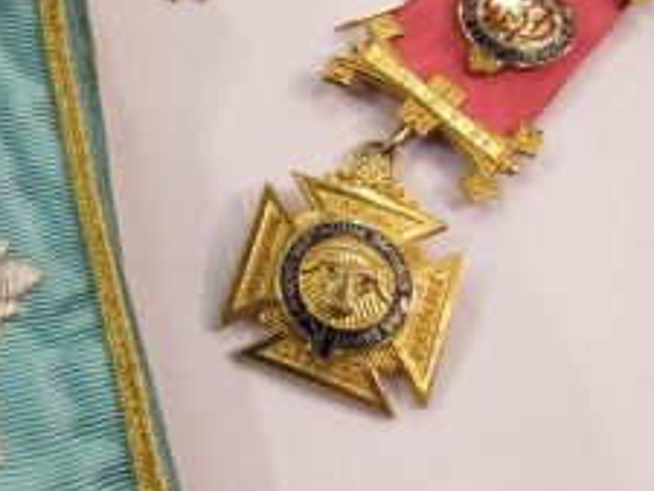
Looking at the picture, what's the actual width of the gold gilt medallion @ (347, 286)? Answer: 1.6 inches.
